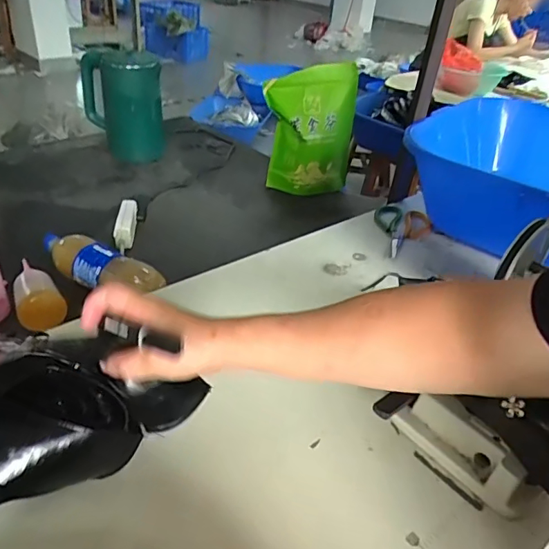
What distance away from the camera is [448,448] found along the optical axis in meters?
0.508

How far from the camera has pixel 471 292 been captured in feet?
1.156

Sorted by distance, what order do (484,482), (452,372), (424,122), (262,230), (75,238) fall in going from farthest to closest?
(262,230) > (424,122) > (75,238) > (484,482) > (452,372)

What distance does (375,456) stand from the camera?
0.507 m

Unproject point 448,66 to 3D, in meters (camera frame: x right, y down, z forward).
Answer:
(0.649, -0.775, 1.806)

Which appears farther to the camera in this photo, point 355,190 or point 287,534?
point 355,190

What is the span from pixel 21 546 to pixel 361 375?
1.074 feet

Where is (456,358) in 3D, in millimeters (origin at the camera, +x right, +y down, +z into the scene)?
(131, 61, 349)

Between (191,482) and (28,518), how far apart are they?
144 millimetres

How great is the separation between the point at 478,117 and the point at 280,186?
433 mm

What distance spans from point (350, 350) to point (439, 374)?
67 mm

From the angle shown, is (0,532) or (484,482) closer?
(0,532)

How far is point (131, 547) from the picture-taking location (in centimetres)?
42.9

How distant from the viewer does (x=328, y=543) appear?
1.432 ft

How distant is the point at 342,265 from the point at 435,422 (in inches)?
12.71

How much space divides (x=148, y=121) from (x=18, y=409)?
90.6cm

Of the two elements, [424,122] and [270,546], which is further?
[424,122]

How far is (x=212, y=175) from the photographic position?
3.678ft

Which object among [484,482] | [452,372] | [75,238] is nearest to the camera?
[452,372]

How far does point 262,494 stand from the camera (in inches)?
18.44

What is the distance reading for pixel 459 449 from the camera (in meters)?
0.503

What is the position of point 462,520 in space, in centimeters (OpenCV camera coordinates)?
(17.7, 23.2, 45.6)

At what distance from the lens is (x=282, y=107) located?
0.998 metres
